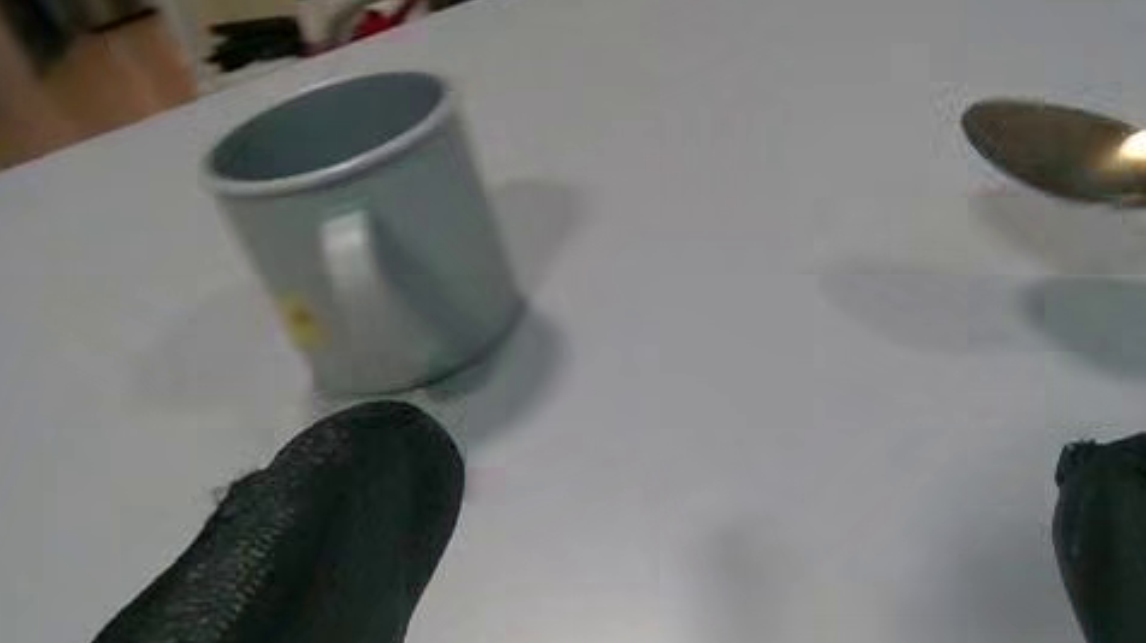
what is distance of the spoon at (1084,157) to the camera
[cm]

26 cm

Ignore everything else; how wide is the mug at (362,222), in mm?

74 mm

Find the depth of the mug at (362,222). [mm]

273 mm

